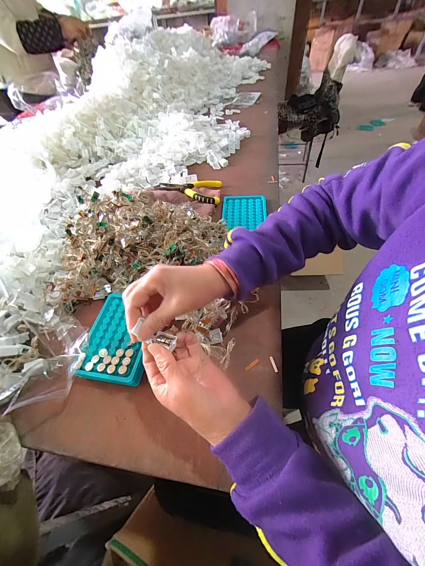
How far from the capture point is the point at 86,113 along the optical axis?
747 millimetres

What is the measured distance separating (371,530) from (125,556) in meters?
0.423

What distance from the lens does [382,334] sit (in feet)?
0.692

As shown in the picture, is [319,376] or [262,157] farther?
[262,157]

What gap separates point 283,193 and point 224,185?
4.463ft

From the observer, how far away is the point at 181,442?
0.928 feet

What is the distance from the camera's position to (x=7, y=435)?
0.991ft

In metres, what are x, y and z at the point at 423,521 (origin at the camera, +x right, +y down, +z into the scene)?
(0.137, 0.155, 0.152)

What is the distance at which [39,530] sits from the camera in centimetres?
35.4

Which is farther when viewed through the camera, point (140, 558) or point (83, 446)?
point (140, 558)

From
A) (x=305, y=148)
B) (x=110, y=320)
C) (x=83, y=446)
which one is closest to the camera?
(x=83, y=446)

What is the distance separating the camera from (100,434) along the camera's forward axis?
296mm

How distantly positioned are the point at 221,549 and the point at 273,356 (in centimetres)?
39.1

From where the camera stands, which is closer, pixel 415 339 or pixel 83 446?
pixel 415 339

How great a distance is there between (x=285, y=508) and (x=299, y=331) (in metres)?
0.407

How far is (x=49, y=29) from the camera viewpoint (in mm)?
1067

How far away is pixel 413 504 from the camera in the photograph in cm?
15.9

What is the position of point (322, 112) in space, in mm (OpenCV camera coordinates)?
(707, -1099, 1511)

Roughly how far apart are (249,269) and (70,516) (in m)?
0.564

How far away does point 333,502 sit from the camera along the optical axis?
201mm

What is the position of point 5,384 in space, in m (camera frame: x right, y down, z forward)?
(-0.284, 0.139, 0.322)

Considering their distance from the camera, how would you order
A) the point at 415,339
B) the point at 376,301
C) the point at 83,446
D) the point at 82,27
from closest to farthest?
the point at 415,339 < the point at 376,301 < the point at 83,446 < the point at 82,27

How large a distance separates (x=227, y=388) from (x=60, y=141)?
0.839 meters
